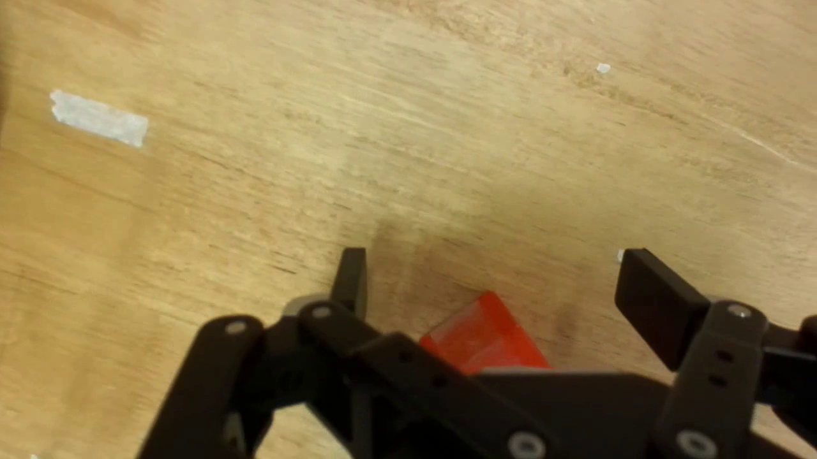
Give me the width of the white tape scrap seen at (83, 113), please. Answer in millimetres. Answer: 13 mm
If you measured the white tape scrap seen at (83, 113) with a tape, what would you get along its longest side, in millimetres? Answer: 39 mm
